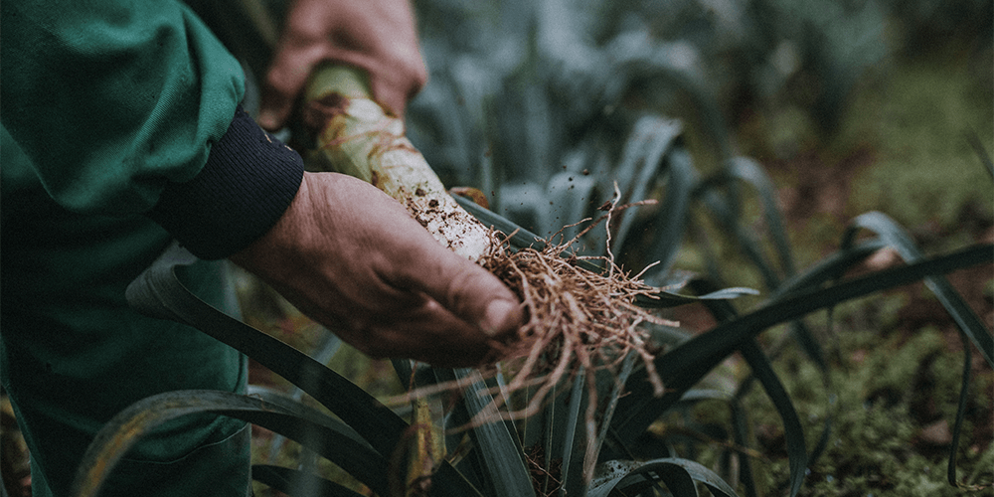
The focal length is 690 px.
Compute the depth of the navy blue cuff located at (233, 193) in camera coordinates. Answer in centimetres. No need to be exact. 39 centimetres
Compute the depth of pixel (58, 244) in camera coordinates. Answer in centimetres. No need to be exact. 46 centimetres
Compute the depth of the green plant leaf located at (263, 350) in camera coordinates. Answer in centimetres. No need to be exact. 43 centimetres
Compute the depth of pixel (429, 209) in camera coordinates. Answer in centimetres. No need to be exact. 46 centimetres
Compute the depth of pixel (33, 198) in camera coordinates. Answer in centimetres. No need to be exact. 45 centimetres
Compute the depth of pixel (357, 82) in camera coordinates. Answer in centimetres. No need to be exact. 57 centimetres
